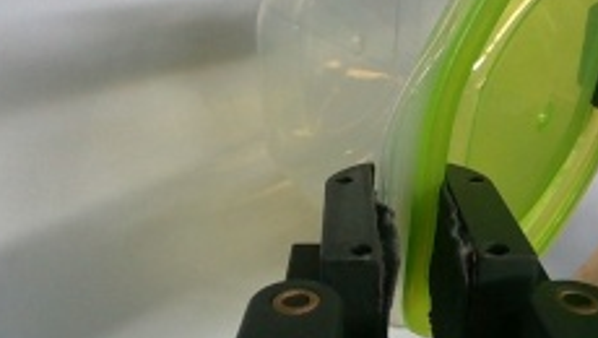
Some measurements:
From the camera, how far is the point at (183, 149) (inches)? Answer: 7.1 in
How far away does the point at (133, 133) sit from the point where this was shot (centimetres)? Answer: 17.5 cm
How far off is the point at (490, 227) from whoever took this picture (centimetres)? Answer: 8.0 cm
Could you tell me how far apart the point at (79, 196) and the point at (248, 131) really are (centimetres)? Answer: 6.1 cm
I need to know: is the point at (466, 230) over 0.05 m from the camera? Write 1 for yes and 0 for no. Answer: 1
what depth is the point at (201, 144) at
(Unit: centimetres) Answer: 18.6 cm
